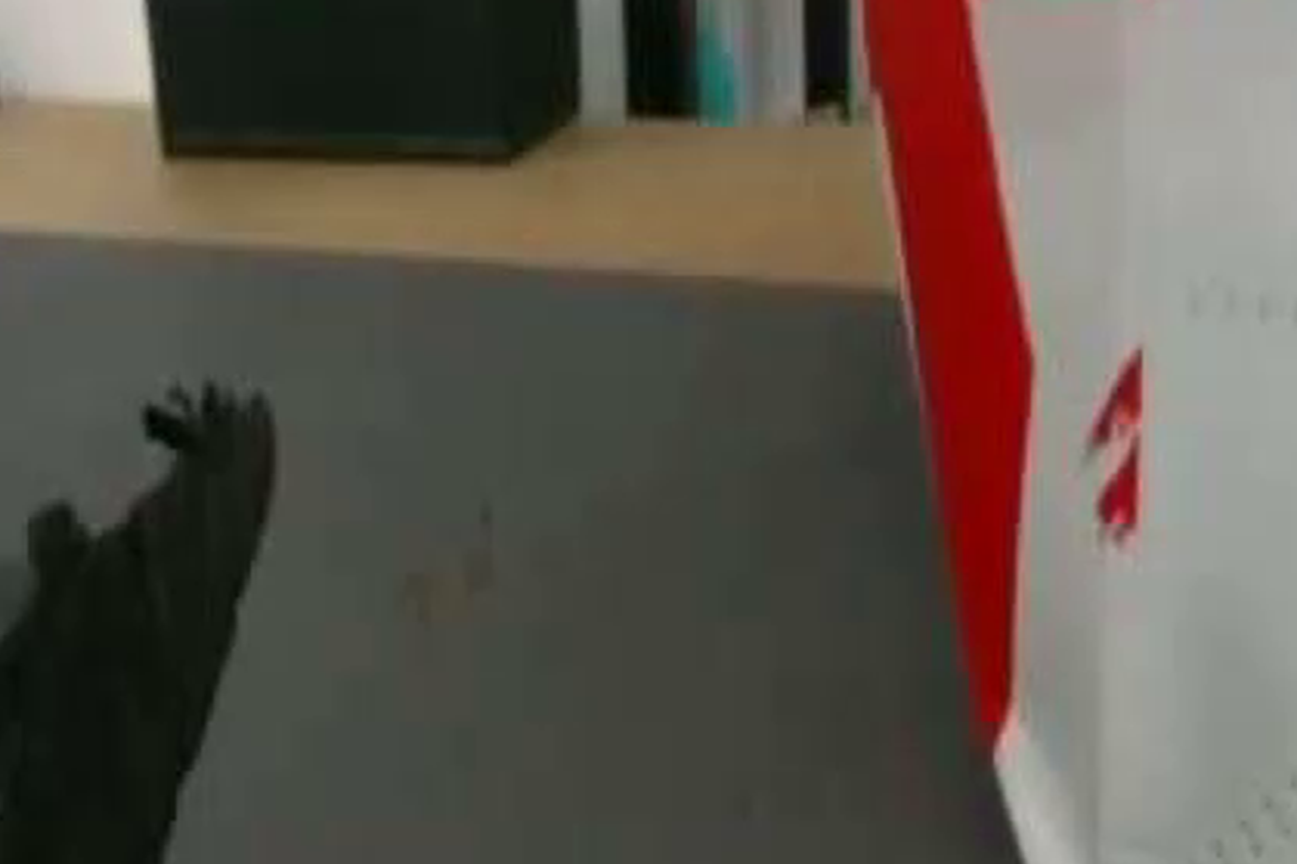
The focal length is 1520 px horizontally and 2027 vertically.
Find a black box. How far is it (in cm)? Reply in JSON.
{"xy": [323, 26], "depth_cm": 78.3}
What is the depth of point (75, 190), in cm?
78.9
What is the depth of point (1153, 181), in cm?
23.1
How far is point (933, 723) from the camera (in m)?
0.360
